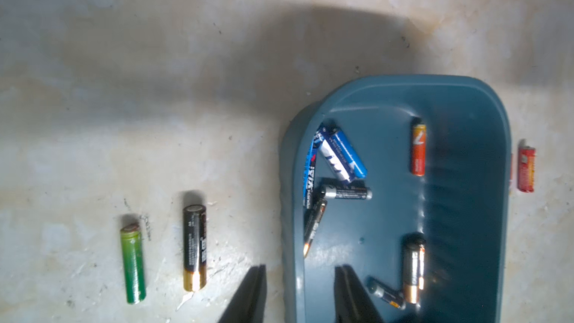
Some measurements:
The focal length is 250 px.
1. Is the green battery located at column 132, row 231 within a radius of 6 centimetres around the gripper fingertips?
No
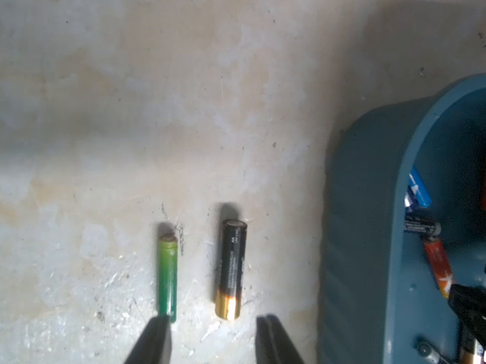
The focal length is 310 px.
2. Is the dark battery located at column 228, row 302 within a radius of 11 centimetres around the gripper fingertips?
Yes
